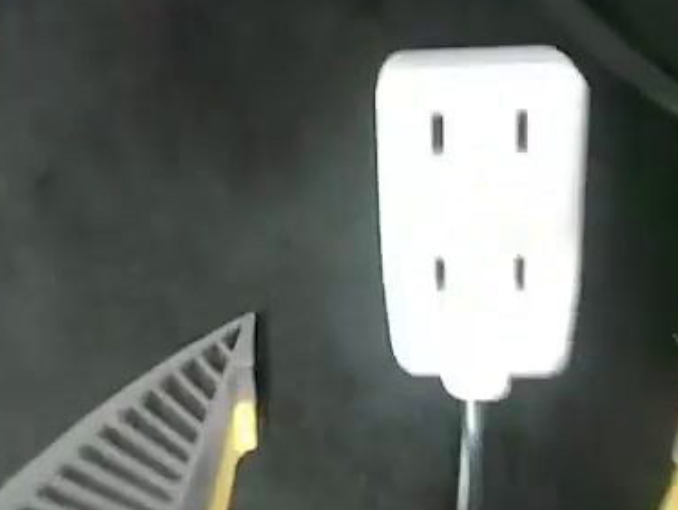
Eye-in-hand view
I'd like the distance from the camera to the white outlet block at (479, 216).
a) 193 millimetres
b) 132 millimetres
b)

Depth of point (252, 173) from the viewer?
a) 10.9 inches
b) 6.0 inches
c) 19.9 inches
b)

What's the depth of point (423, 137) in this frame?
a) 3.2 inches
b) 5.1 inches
b)

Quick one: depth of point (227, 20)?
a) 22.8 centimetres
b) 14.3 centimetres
b)

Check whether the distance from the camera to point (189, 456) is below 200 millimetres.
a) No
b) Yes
b)

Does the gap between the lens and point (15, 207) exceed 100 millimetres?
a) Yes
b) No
a)

